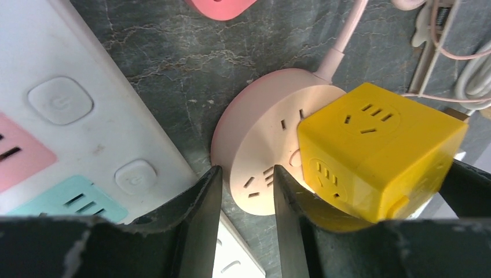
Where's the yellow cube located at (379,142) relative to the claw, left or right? The answer is right.
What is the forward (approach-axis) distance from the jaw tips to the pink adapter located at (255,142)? 0.6 cm forward.
